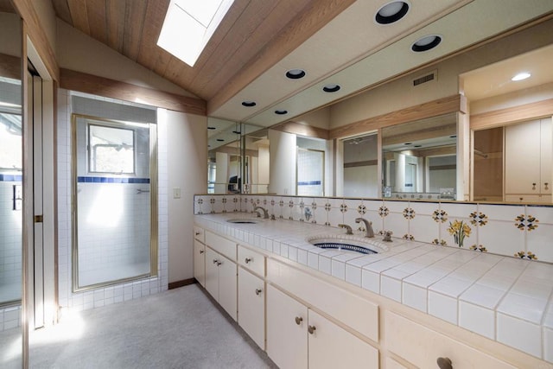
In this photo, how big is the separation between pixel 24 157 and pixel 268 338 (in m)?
1.67

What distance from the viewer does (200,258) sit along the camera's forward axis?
2436 mm

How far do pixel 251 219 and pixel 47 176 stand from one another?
1.71 metres

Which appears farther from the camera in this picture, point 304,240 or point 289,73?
point 289,73

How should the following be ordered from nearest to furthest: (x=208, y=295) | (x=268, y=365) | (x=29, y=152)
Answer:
(x=268, y=365) < (x=29, y=152) < (x=208, y=295)

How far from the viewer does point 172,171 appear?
253 cm

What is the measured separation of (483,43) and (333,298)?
1.36 meters

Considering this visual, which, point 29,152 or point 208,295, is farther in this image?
point 208,295

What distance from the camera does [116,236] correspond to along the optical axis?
2570 millimetres

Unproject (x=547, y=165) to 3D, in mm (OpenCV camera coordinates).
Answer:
(1025, -72, 882)

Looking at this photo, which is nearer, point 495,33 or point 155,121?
point 495,33

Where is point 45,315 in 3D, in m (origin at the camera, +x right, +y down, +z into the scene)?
(-1.86, 1.06, 1.88)

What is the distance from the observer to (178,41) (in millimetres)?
2018

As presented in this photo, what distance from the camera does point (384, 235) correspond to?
4.46 feet

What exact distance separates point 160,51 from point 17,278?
6.24 ft

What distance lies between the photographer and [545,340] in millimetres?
489

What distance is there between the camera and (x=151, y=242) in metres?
2.51

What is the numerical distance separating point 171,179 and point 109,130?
0.81 meters

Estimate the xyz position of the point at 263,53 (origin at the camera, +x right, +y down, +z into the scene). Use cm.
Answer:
(-9, -94, 167)

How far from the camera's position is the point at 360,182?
1554mm

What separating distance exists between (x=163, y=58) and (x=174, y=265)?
207 centimetres

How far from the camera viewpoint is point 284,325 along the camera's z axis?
49.4 inches

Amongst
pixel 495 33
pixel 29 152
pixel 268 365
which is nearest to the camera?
pixel 495 33
